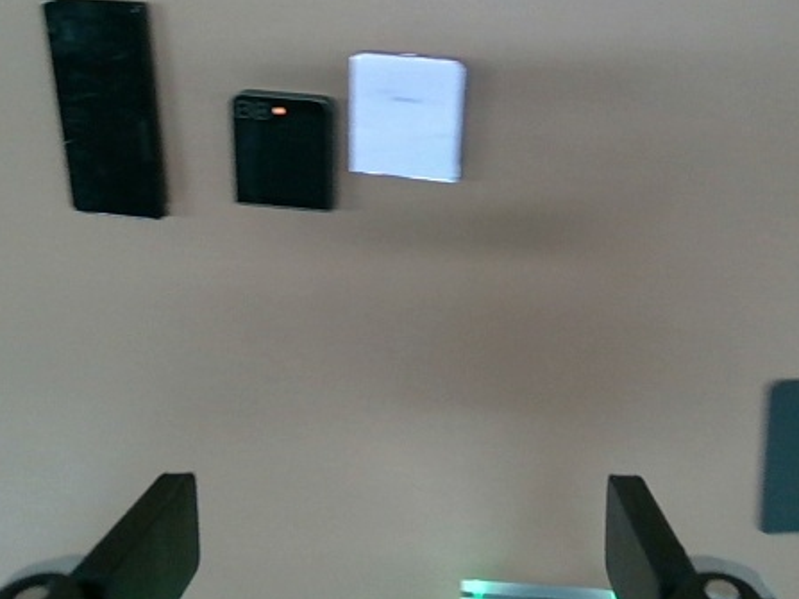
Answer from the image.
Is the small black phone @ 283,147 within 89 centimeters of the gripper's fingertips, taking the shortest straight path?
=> Yes.
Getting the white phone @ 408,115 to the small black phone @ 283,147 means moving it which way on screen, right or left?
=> Left.
